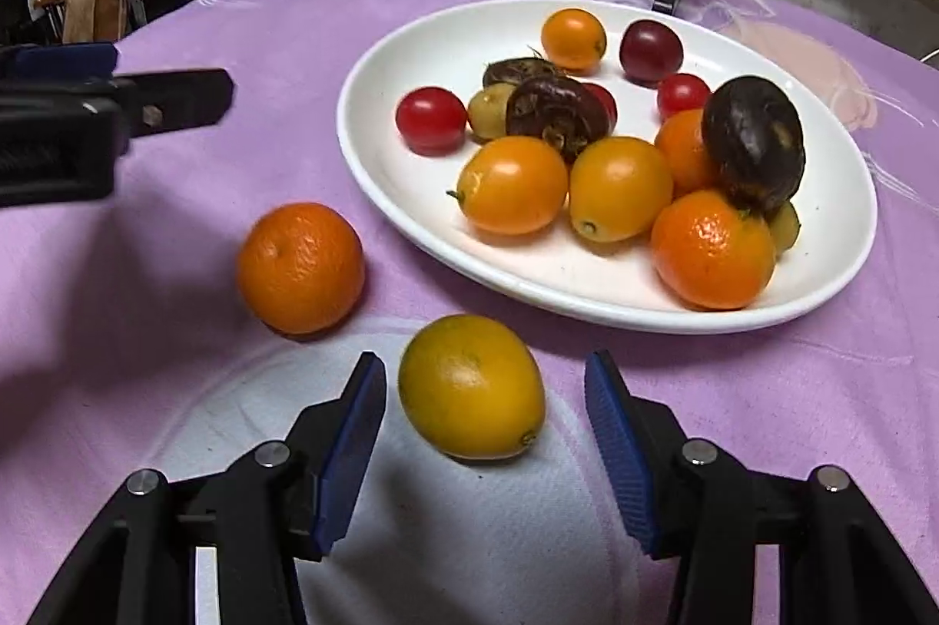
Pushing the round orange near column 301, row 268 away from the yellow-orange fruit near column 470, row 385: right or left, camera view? left
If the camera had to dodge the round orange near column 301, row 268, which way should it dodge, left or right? right
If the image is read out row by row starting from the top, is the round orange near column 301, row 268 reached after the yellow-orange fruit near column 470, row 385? no
